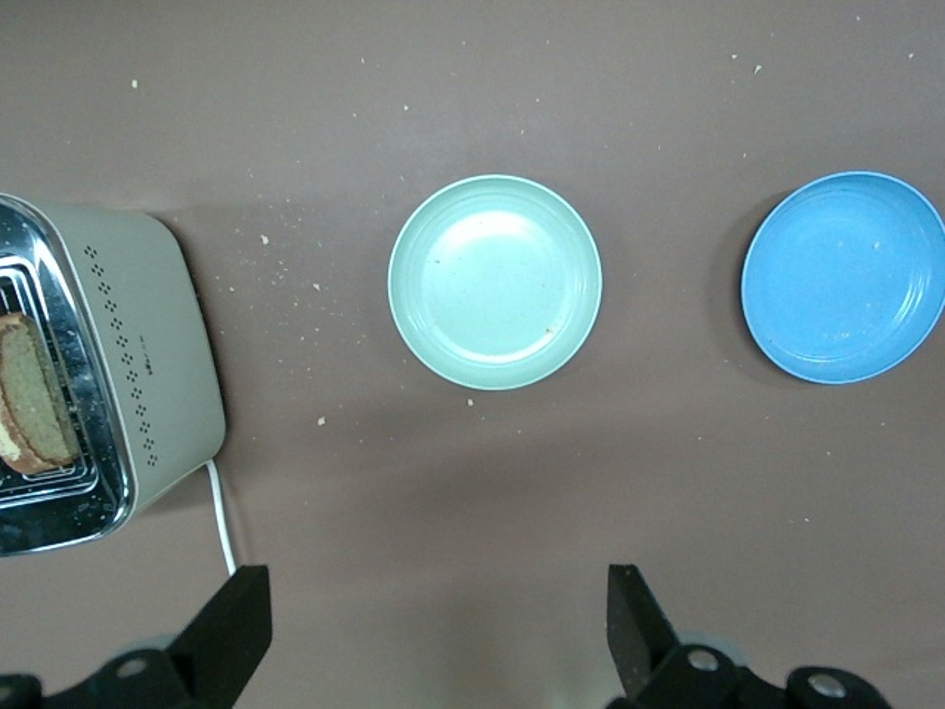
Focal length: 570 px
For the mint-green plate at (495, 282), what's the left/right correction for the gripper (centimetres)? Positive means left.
-2.7
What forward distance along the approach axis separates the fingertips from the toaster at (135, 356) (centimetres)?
26.3
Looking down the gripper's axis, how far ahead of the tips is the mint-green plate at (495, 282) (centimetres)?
39.3
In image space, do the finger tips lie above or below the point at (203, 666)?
above
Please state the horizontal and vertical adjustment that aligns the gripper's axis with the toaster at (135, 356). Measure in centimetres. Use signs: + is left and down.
[24.5, -4.2]
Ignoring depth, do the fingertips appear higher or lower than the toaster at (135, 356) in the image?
lower
